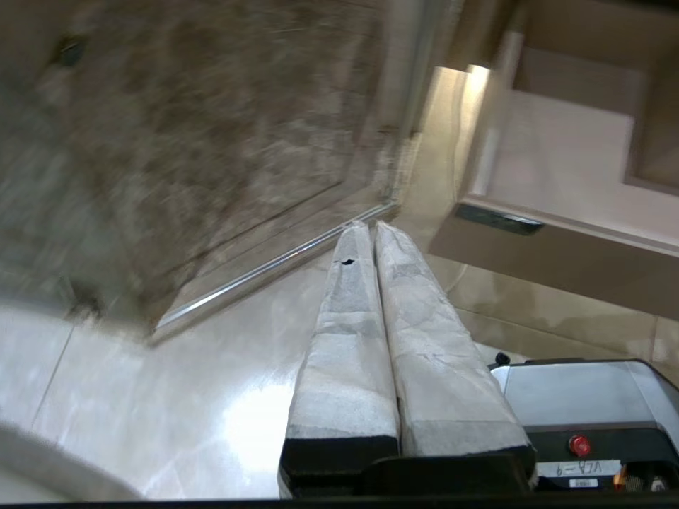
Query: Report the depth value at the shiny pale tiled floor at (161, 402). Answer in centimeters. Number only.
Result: 89.9
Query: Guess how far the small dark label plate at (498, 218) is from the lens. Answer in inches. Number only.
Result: 21.5
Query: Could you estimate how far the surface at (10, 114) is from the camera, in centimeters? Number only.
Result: 104.0
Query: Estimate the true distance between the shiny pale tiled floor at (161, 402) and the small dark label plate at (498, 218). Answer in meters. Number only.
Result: 0.732
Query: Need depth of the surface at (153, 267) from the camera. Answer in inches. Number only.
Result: 37.7
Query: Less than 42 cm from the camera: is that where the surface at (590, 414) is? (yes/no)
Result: No
